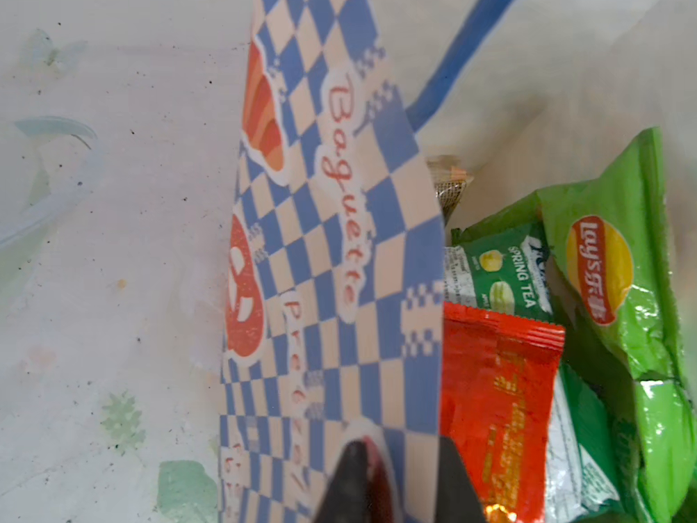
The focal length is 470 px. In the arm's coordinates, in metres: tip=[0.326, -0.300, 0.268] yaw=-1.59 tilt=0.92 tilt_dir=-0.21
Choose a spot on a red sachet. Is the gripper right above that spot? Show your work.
Red sachet: pixel (507, 462)
Going straight down, the gripper lands at: (396, 473)
Gap right in the image ≈ 0.050 m
Gap up in the image ≈ -0.001 m
Image right, in the arm's axes = (cos(yaw), sin(yaw)) = (cos(-1.59), sin(-1.59)) = (-0.019, -1.000)
Image up, in the arm's axes = (-sin(yaw), cos(yaw)) = (1.000, -0.019)
Move = gap right · image right + gap up · image up = 0.050 · (-0.019, -1.000) + (-0.001) · (1.000, -0.019) = (-0.002, -0.050) m
New position = tip + move = (0.326, -0.300) + (-0.002, -0.050) = (0.324, -0.350) m
Distance to move = √((-0.002)² + (-0.050)²) = 0.050 m
Lined up (within 0.02 m)? 0.050 ≥ 0.02, so no
